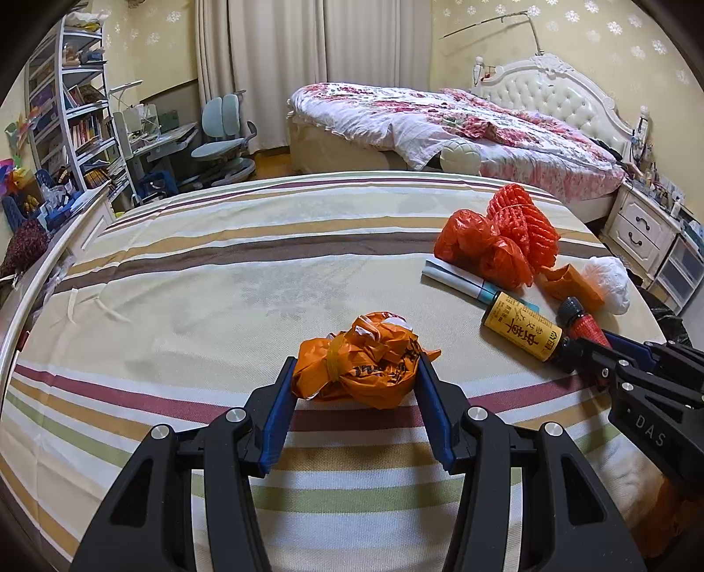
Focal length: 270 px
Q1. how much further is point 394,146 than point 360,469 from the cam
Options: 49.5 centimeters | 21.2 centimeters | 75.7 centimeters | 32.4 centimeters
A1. 49.5 centimeters

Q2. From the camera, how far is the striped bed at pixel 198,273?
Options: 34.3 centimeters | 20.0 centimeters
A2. 20.0 centimeters

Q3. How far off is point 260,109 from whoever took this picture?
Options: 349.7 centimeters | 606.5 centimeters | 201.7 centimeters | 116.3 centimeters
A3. 201.7 centimeters

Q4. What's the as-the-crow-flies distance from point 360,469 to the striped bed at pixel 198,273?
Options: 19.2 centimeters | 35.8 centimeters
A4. 19.2 centimeters

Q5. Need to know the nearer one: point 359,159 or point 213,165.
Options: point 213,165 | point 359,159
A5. point 359,159

